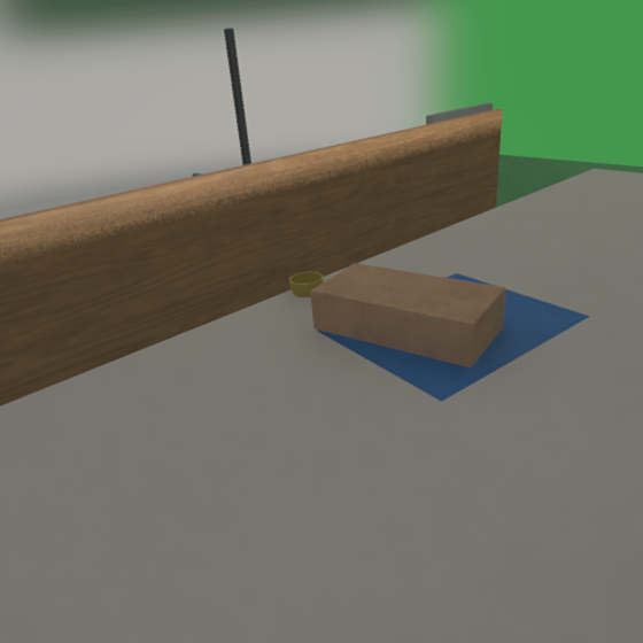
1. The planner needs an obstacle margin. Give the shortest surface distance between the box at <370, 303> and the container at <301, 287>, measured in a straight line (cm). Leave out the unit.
5.7
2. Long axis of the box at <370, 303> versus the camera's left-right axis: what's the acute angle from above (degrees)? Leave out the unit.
35
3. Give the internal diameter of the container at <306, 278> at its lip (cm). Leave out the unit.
4.8
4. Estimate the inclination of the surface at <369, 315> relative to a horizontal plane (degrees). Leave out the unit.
90
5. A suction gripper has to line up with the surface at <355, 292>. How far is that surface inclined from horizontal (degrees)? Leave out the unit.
0
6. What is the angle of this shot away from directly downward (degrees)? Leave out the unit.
64
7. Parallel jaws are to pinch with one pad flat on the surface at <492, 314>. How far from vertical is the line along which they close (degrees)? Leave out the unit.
89
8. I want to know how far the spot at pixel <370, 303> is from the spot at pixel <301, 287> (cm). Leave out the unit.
18.4
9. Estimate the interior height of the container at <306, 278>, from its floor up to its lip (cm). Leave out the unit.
1.7
